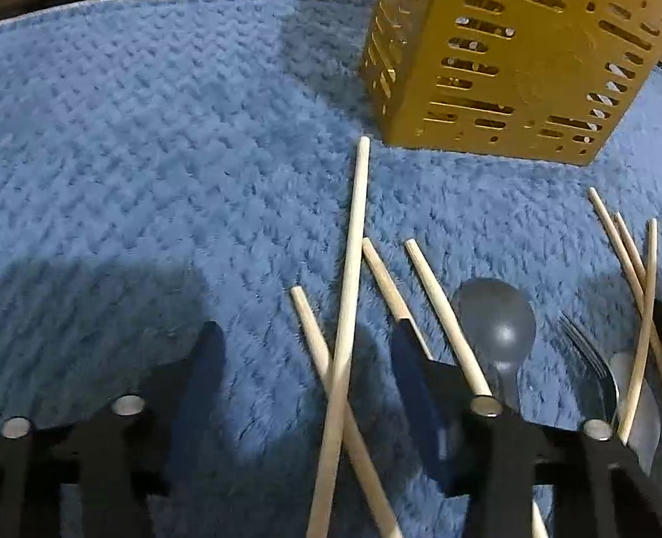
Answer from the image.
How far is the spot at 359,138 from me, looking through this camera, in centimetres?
18.6 cm

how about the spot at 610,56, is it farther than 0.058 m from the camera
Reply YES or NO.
YES

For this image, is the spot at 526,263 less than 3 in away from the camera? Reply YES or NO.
NO

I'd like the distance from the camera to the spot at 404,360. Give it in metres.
0.109 m

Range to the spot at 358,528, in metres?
0.107 m

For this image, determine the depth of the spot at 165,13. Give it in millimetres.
226 mm

